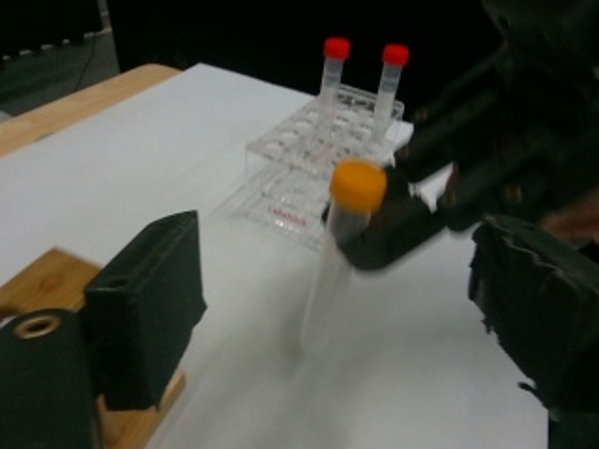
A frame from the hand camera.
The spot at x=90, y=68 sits 79 in from the camera.
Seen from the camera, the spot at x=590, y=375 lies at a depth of 3 in.
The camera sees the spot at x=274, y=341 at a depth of 11 in.
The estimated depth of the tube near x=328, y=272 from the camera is 7 in.
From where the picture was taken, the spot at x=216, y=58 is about 52 in away.
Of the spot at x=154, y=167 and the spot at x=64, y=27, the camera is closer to the spot at x=154, y=167.
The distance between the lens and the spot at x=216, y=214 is 14 in.
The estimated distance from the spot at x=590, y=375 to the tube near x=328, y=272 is 5 in.
